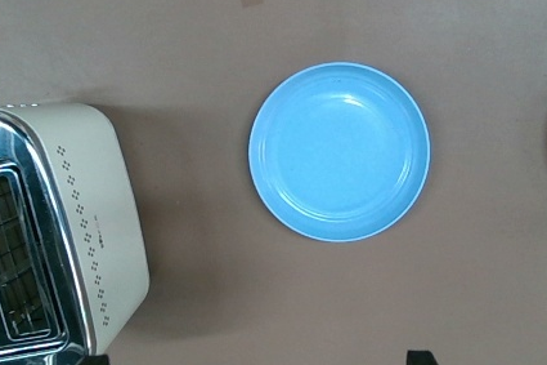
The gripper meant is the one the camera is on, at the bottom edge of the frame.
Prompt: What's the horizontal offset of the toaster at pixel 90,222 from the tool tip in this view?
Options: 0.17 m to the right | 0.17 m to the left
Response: 0.17 m to the left

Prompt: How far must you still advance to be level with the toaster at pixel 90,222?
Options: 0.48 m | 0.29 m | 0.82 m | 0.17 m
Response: 0.29 m

